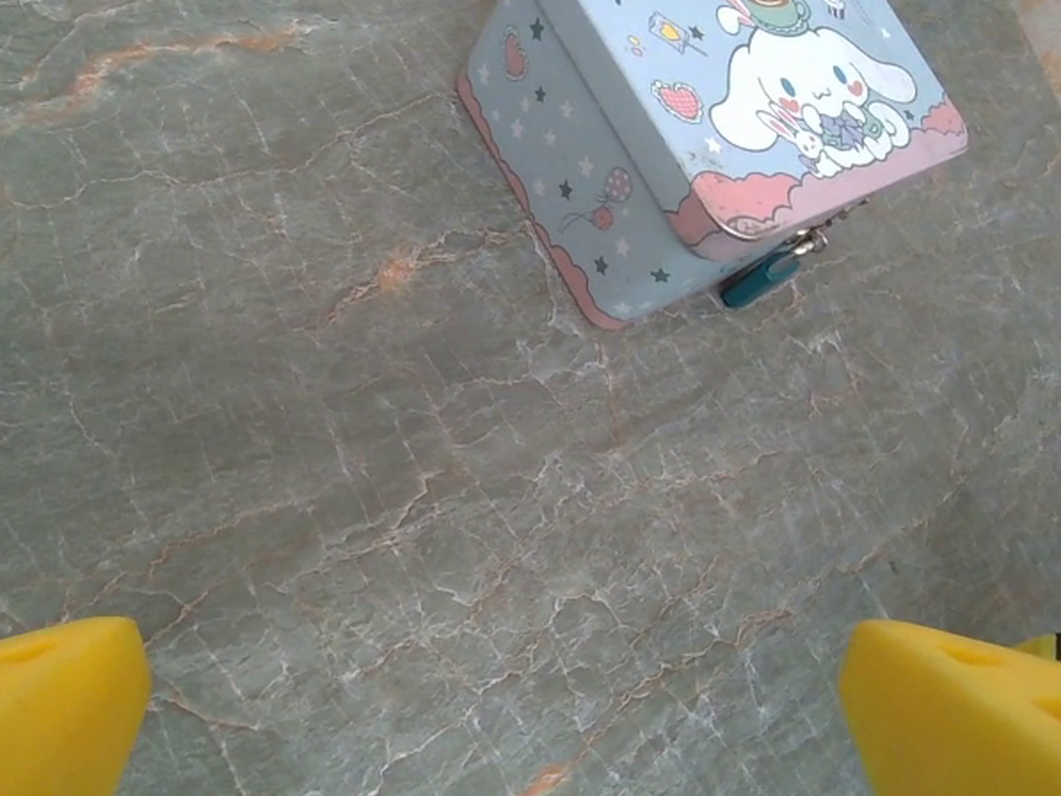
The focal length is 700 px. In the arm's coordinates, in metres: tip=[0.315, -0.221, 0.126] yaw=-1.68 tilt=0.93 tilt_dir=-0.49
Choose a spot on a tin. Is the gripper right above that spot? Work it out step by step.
Tin: at (635, 164)
Where the gripper would land: (311, 667)
Error right in the picture ≈ 0.075 m
Error up in the picture ≈ 0.147 m
Picture right, in the arm's axes = (cos(yaw), sin(yaw)) = (cos(-1.68), sin(-1.68)) = (-0.109, -0.994)
Picture up, in the arm's axes = (-sin(yaw), cos(yaw)) = (0.994, -0.109)
Move = error right × picture right + error up × picture up = 0.075 × (-0.109, -0.994) + 0.147 × (0.994, -0.109) = (0.138, -0.091) m
New position = tip + move = (0.315, -0.221) + (0.138, -0.091) = (0.453, -0.312) m
Distance to move = √(0.138² + (-0.091)²) = 0.165 m
Lined up (within 0.02 m)? 0.165 ≥ 0.02, so no
